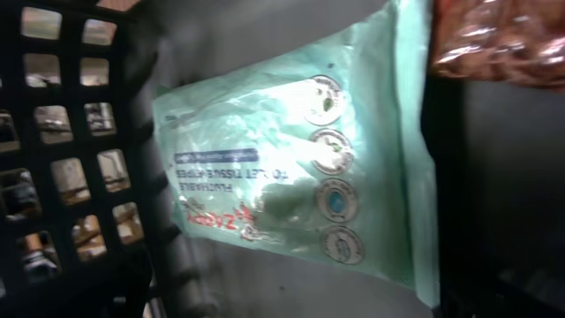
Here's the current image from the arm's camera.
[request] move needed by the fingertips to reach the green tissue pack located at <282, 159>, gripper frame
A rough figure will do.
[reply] Right 0 inches, up 1 inch, forward 1 inch
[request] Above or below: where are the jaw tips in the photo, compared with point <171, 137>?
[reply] Below
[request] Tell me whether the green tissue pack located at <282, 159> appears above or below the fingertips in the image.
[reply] Above
